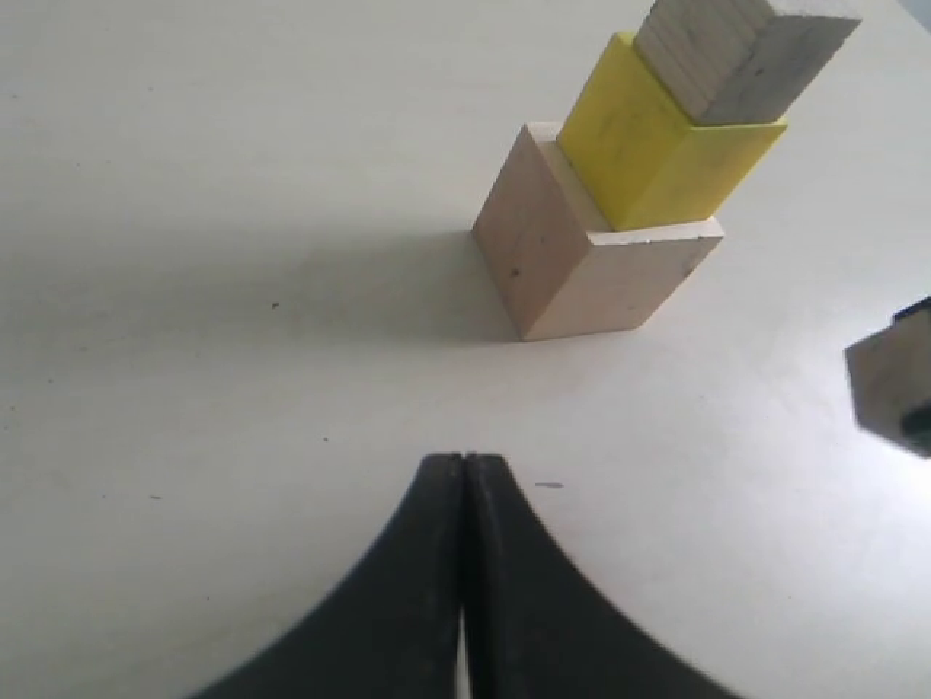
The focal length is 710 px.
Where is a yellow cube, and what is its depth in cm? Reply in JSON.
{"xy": [655, 168], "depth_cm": 29.4}
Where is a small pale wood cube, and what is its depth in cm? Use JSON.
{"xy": [570, 275], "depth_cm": 32.8}
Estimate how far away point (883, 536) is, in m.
0.377
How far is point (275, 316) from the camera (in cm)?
32.9
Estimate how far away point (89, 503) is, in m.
0.259
